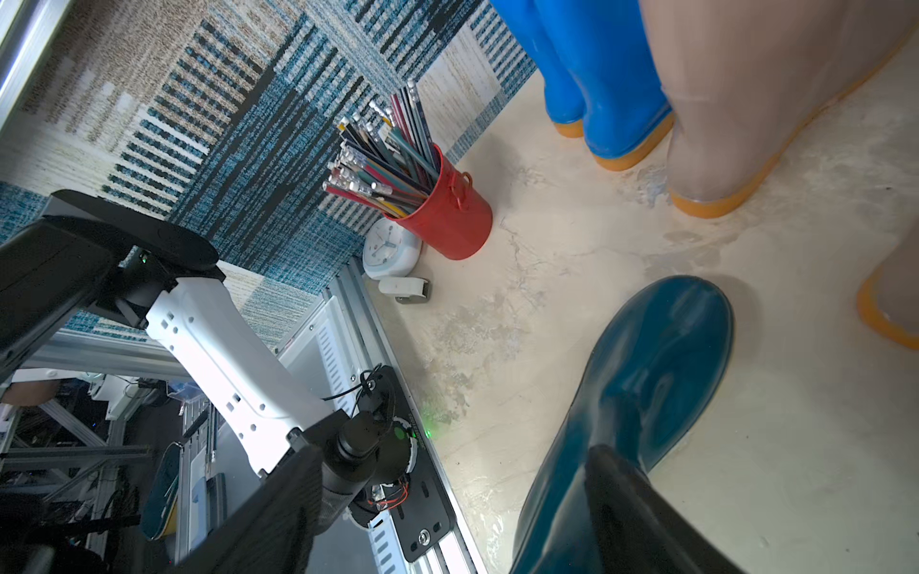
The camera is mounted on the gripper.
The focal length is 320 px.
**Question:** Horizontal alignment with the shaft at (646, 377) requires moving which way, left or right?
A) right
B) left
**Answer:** A)

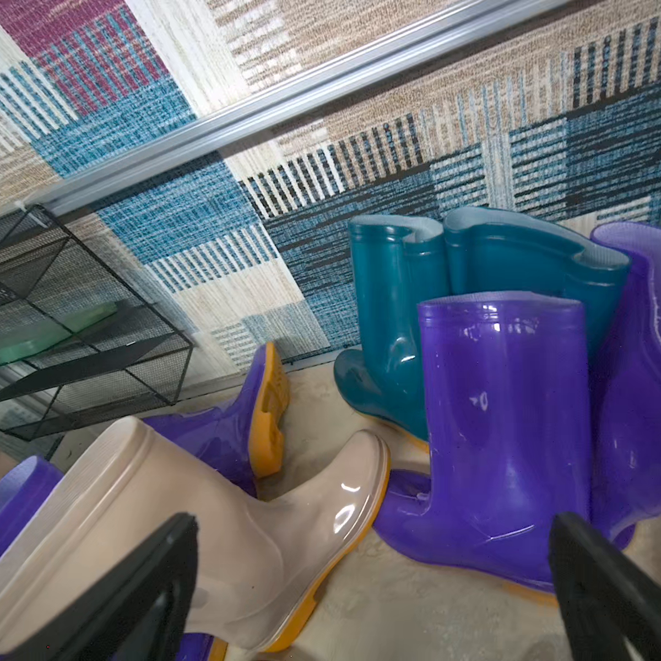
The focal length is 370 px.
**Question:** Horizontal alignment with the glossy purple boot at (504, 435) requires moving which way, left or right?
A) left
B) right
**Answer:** B)

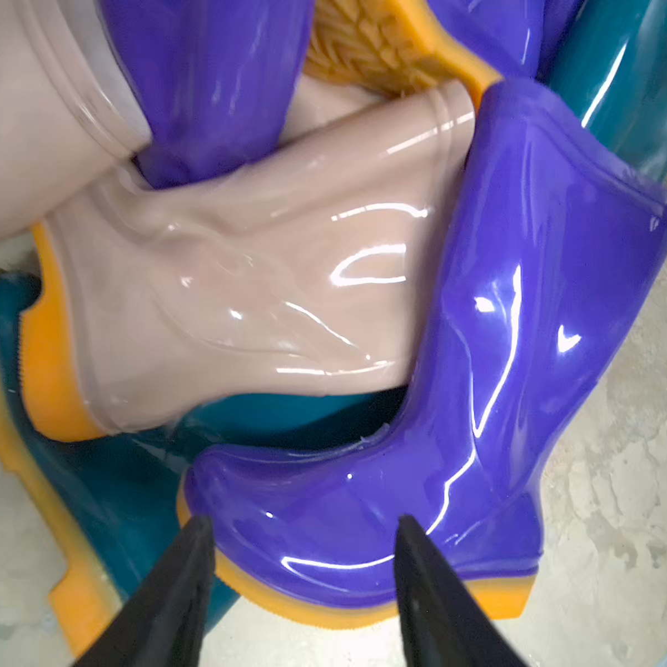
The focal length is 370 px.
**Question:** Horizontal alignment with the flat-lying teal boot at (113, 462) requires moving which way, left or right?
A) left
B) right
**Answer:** A)

